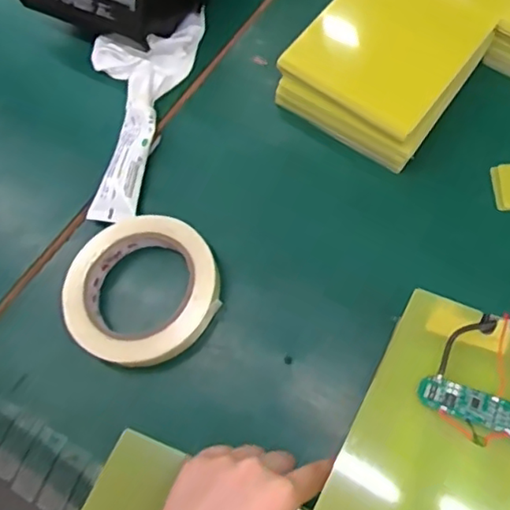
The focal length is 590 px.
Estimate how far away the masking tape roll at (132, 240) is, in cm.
45.8
